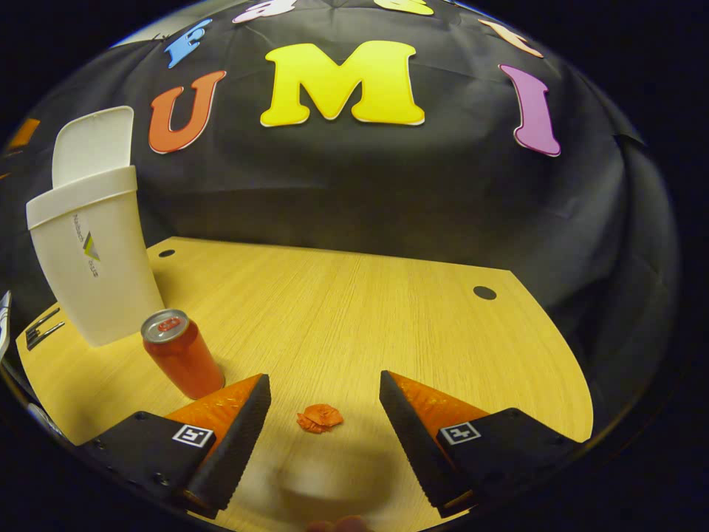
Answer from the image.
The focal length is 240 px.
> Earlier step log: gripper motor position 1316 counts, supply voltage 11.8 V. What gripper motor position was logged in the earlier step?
1316 counts
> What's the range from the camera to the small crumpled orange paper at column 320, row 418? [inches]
7.5
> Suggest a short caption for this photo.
Gripper at work above a tabletop
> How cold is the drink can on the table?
I can't tell its temperature from a photo.
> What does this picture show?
A wide-angle view of a robot gripper over a wooden table with a small crumpled orange item, a drink can and a white bin, in front of a dark cloth with colourful letters.
